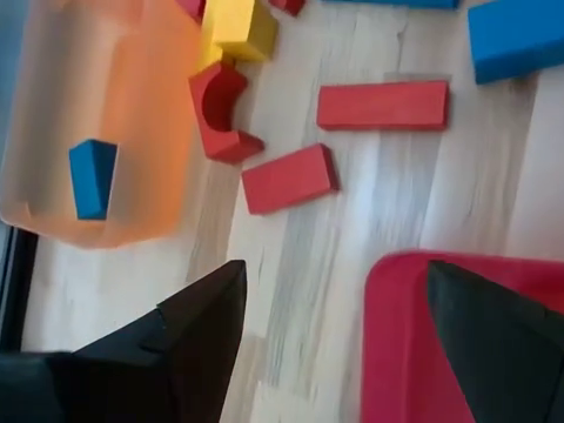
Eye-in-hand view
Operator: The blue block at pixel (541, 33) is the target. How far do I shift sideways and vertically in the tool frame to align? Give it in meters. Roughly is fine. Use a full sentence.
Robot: In gripper coordinates, pointing the fingers straight at the blue block at pixel (541, 33) calls for a shift of 0.10 m to the right and 0.08 m up.
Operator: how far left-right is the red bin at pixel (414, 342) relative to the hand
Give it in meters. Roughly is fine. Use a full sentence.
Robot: The TCP must translate sideways to align with the red bin at pixel (414, 342), by 0.05 m to the right.
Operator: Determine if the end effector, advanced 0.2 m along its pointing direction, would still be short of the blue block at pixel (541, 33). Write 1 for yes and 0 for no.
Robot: 0
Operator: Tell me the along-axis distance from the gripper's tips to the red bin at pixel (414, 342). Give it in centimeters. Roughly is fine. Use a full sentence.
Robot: In the gripper's forward direction, the gap from the tips to the red bin at pixel (414, 342) measures 8 cm.
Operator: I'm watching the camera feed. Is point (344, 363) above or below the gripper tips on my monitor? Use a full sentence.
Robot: In the image, point (344, 363) is below the gripper tips.
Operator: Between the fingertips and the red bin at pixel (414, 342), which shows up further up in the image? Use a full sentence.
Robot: In the image, the fingertips appear further up.
